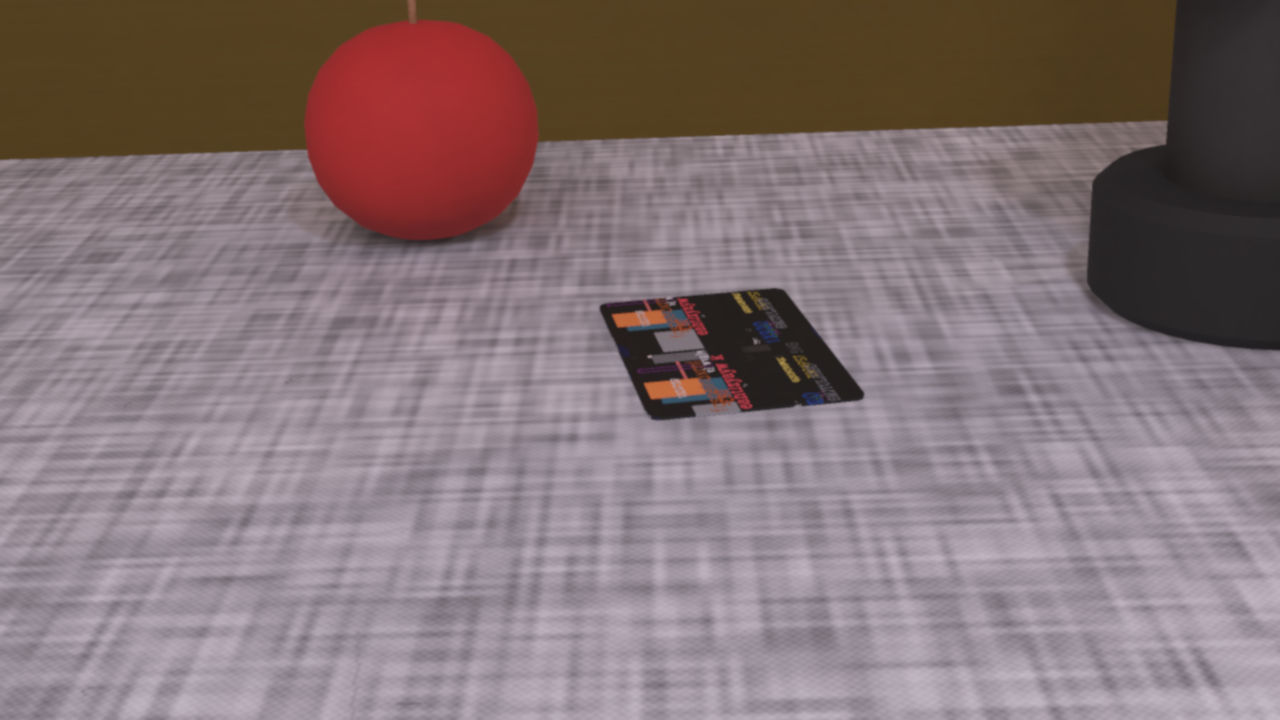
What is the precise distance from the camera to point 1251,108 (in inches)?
17.24

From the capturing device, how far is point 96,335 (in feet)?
1.592

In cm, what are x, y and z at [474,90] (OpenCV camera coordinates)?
(-5.0, -8.2, 52.5)

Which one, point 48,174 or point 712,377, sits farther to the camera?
point 48,174

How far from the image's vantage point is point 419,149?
520mm

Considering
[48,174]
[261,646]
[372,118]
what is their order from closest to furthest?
[261,646] → [372,118] → [48,174]

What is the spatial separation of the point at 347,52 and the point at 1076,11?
1.780ft

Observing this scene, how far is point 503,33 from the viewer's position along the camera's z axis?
0.959m

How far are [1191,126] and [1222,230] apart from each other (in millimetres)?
34

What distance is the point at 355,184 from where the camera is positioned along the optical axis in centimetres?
53.0

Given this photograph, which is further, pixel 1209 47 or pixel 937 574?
pixel 1209 47

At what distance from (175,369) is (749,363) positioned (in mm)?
152

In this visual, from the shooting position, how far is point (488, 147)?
0.529 metres

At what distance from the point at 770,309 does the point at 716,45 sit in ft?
1.654

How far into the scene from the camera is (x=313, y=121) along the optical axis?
1.758 ft

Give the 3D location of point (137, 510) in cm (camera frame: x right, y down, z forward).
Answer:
(-11.0, 3.3, 37.8)

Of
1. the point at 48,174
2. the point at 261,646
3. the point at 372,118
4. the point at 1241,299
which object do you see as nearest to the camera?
the point at 261,646

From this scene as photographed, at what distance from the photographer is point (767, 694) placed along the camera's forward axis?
0.300m

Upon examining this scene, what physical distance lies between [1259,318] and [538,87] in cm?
59.2

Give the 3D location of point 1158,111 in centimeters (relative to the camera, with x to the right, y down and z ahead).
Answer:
(29.2, -14.0, 97.3)

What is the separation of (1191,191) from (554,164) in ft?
0.854

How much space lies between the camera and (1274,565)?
33.7 cm

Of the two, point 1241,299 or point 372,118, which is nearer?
point 1241,299
